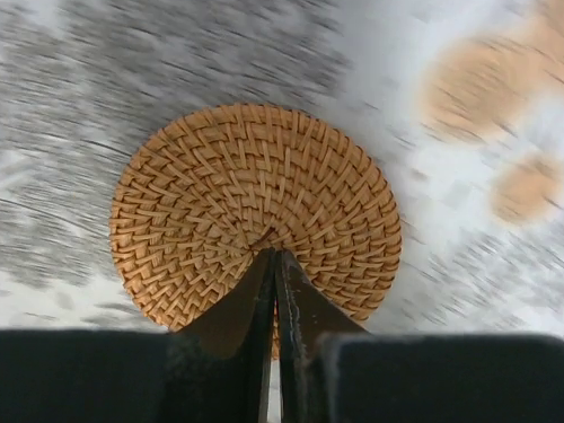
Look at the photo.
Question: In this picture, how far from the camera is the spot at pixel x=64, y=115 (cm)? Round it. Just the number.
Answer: 14

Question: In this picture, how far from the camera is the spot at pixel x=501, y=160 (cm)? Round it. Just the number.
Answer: 14

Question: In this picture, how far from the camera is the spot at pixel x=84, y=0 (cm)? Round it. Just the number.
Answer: 13

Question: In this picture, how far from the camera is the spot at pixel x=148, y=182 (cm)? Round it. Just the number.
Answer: 14

